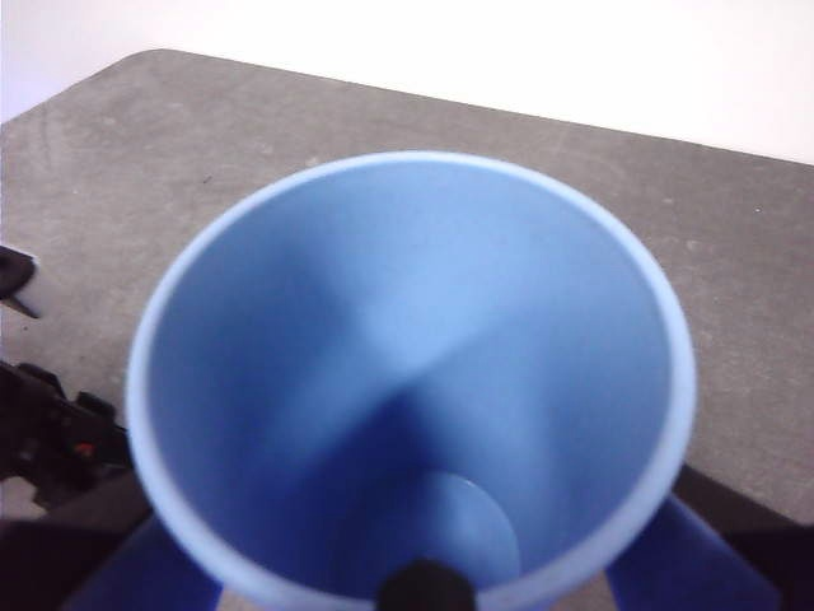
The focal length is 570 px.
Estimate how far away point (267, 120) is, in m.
0.741
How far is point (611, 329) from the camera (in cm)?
9.1
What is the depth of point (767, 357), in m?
0.460
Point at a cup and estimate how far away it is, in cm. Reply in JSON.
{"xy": [413, 355], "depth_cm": 13.0}
